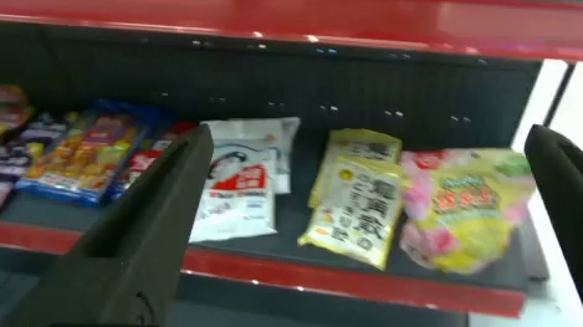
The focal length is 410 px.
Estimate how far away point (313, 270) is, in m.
0.607
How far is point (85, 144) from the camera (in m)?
0.740
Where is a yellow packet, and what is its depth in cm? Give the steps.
Location: (357, 213)
Edge pixels: (323, 196), (397, 219)
Size in pixels = √((397 − 323)² + (219 − 196)²) = 77 px
Real size ≈ 12.1 cm
Distance from the camera = focal length × real size ÷ size in pixels = 410 × 12.1 ÷ 77 = 64.4 cm
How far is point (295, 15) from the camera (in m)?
0.302
